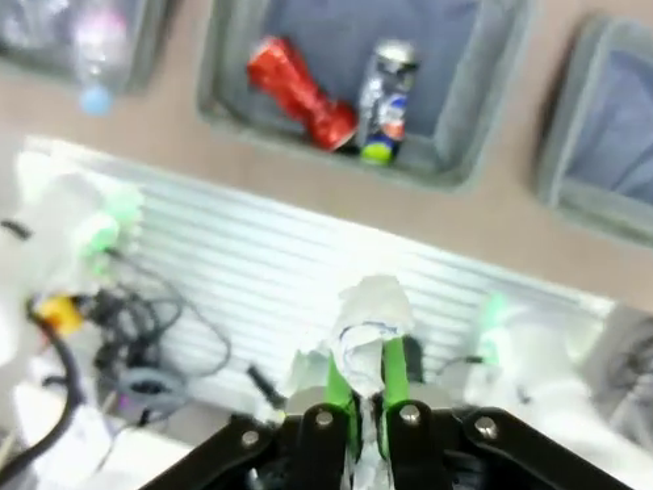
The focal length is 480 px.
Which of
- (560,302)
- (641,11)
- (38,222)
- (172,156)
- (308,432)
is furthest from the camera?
(560,302)

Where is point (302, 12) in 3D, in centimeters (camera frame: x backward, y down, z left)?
(-45.7, -23.9, 2.7)

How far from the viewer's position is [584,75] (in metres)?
0.400

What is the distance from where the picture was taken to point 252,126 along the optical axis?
49.6 centimetres

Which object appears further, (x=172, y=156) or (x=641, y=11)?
(x=172, y=156)

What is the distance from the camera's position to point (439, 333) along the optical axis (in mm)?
802

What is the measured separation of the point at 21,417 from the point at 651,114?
1295 mm

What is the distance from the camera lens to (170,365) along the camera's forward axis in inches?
34.98

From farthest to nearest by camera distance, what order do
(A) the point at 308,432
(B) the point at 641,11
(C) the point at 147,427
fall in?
1. (C) the point at 147,427
2. (B) the point at 641,11
3. (A) the point at 308,432

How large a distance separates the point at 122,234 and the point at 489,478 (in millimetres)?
777

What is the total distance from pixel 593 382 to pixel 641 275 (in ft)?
4.666

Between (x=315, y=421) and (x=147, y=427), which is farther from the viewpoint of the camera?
(x=147, y=427)

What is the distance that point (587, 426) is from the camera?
0.531m

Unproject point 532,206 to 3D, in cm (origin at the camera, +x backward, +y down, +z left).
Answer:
(-53.2, -4.5, -24.3)

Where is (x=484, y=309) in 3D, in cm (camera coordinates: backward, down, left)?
(-77.2, 10.9, -26.3)

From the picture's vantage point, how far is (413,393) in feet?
0.378

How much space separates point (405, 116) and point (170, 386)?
0.683 m

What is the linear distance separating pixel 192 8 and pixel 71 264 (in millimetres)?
444

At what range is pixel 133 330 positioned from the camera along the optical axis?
0.846m

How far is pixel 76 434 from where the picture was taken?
884 mm

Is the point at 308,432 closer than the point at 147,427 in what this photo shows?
Yes

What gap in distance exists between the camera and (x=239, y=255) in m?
0.764
